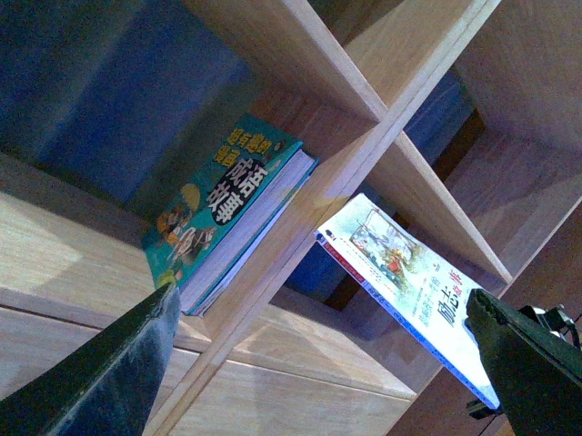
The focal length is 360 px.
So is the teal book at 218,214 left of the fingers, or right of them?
left
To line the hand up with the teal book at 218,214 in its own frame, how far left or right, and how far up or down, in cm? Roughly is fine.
10 to the left / 14 down
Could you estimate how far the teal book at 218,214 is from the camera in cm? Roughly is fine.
44
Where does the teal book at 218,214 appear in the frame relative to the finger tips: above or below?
above
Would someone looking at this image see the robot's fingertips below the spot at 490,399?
no
